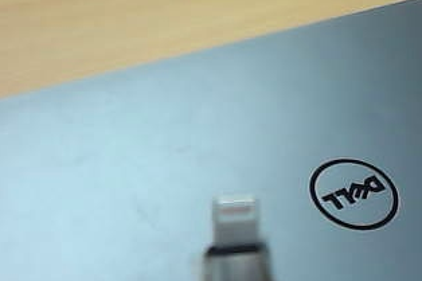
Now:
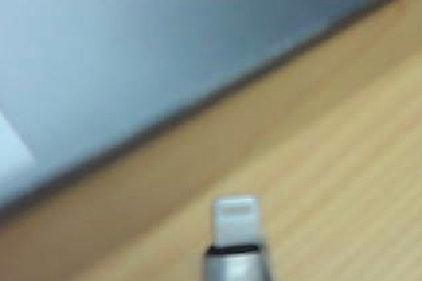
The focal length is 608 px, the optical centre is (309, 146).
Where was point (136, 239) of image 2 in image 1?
out of view
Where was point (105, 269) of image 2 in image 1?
out of view
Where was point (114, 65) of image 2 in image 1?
out of view
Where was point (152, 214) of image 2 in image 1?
out of view
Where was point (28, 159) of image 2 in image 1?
out of view
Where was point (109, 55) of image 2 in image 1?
out of view
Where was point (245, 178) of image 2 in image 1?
out of view
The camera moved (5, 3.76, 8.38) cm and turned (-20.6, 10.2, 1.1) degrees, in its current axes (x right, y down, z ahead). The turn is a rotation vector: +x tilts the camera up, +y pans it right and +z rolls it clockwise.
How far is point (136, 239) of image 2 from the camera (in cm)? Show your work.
In image 1: out of view, so can't triangulate
Depth ≈ 14.8 cm
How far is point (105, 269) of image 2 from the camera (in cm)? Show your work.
In image 1: out of view, so can't triangulate
Depth ≈ 14.3 cm
